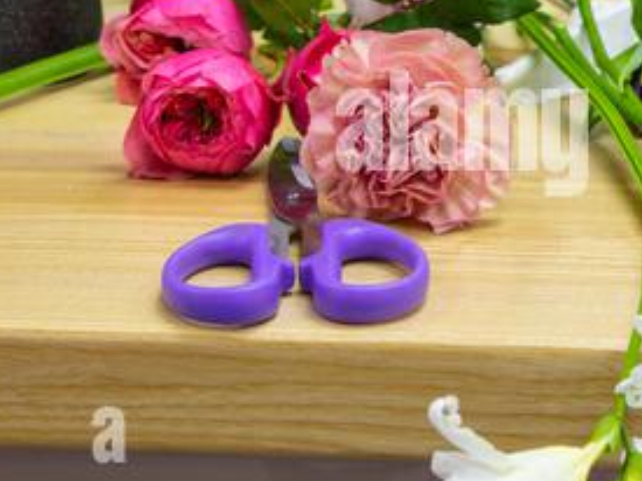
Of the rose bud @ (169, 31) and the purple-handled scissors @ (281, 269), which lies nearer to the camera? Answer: It's the purple-handled scissors.
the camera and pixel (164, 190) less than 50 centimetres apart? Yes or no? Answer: no
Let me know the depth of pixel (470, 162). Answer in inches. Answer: Roughly 33.4 inches.
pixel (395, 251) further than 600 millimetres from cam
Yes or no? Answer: yes
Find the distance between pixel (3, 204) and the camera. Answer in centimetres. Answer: Close to 88.5 centimetres.
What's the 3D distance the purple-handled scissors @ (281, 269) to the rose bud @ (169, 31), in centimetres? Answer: Around 18.7 centimetres, point to point.
